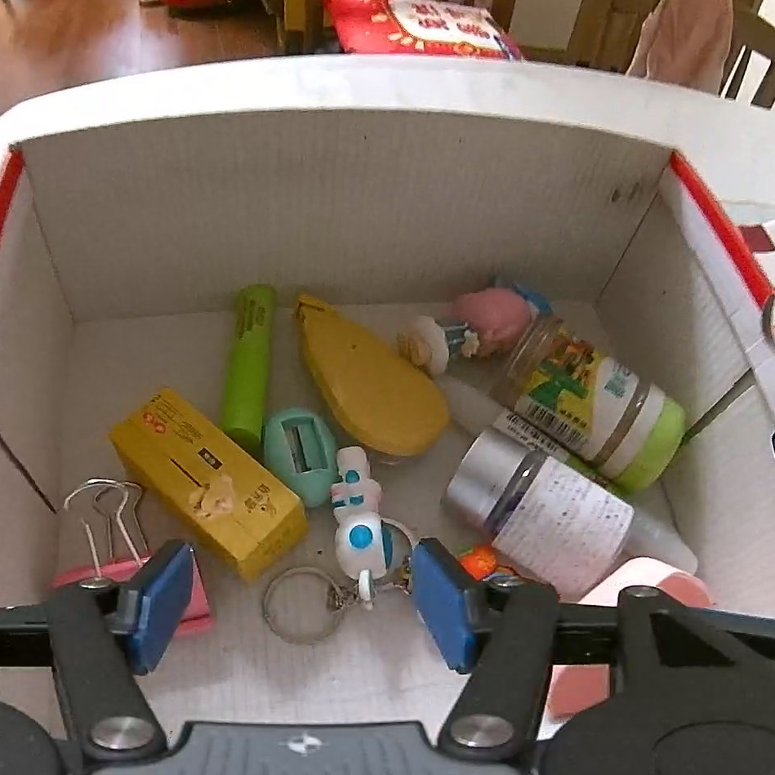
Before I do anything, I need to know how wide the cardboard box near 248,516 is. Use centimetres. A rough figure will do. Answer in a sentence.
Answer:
My estimate is 3 centimeters.
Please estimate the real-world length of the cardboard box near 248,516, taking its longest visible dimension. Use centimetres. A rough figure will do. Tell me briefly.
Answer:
Probably 8 centimeters.
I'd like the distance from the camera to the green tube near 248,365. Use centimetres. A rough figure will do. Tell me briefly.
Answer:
Looks like 25 centimeters.
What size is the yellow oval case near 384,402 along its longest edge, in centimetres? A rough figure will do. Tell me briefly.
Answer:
About 7 centimeters, I think.
